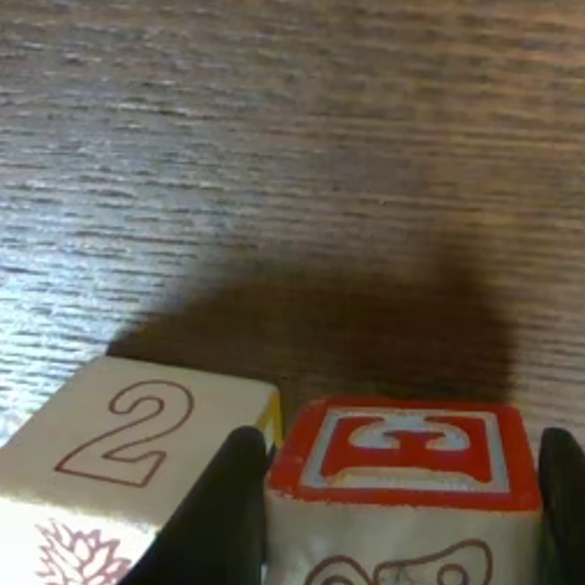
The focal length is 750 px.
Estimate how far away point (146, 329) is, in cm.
11.5
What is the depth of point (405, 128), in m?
0.095
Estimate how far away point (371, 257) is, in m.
0.103
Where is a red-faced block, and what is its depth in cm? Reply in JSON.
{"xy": [403, 495], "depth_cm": 7.6}
